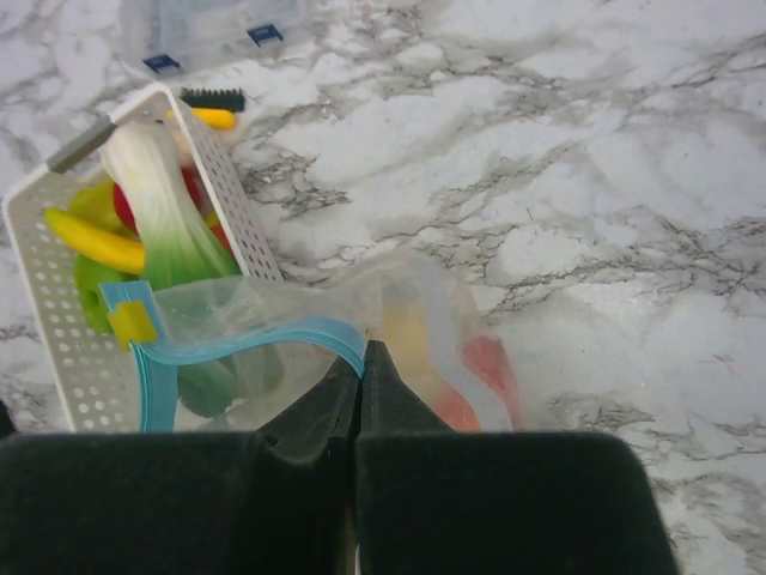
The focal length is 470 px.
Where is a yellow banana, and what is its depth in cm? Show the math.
Location: (121, 252)
Edges: (87, 257), (98, 228)
Size in the image = sqrt((98 - 87)^2 + (257 - 228)^2) = 31 px
Real size ≈ 2.9 cm
Depth = focal length * real size / size in the image = 470 * 2.9 / 31 = 44.0 cm
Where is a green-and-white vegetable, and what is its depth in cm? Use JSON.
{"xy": [139, 158], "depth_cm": 34.3}
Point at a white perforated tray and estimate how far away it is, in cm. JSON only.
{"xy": [93, 374], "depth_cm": 43.4}
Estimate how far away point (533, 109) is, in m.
0.399
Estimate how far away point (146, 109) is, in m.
0.417
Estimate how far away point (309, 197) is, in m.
0.447
